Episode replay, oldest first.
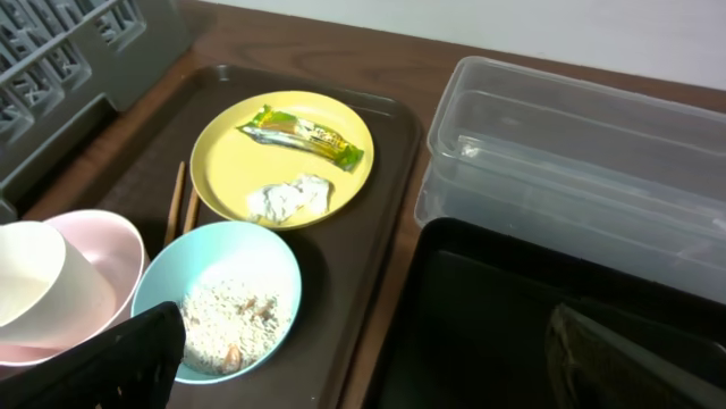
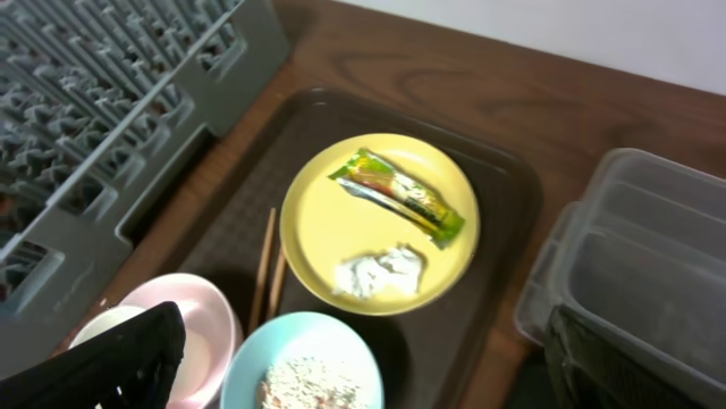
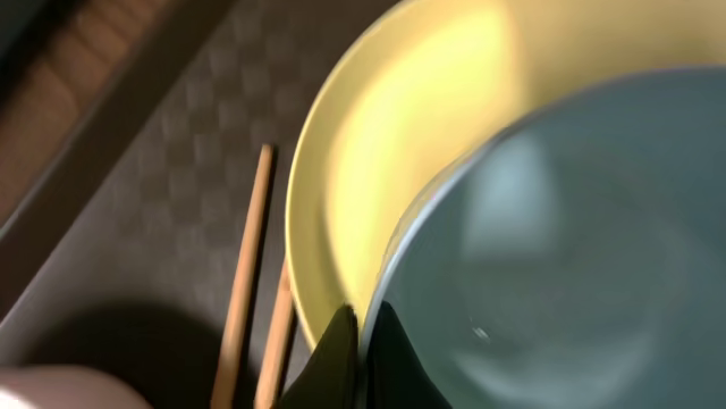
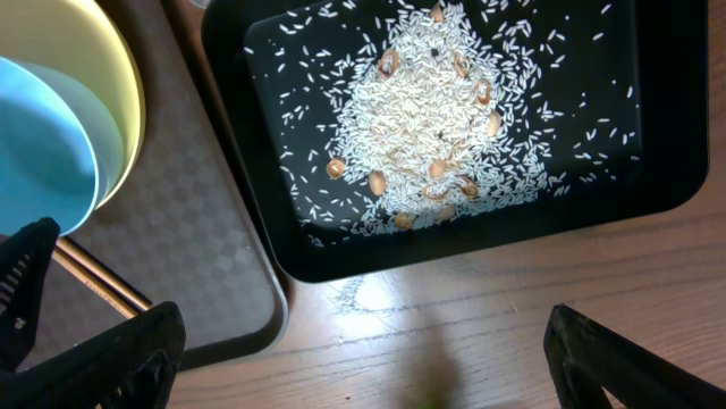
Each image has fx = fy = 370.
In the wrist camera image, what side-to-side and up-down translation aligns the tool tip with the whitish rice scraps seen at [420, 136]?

right: 40 millimetres; up: 9 millimetres

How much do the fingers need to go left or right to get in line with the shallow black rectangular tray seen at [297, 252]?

left: 47 millimetres

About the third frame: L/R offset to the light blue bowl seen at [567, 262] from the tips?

right: 72 millimetres

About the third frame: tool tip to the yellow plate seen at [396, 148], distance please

approximately 74 millimetres

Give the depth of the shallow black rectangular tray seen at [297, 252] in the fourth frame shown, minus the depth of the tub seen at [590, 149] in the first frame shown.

-81 millimetres

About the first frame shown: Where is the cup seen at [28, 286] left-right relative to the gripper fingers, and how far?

left: 236 millimetres

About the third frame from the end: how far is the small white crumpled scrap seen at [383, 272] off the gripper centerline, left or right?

right: 20 millimetres

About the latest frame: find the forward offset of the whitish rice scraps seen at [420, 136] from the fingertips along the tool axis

approximately 173 millimetres

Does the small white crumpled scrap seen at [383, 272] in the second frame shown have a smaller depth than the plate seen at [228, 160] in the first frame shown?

yes

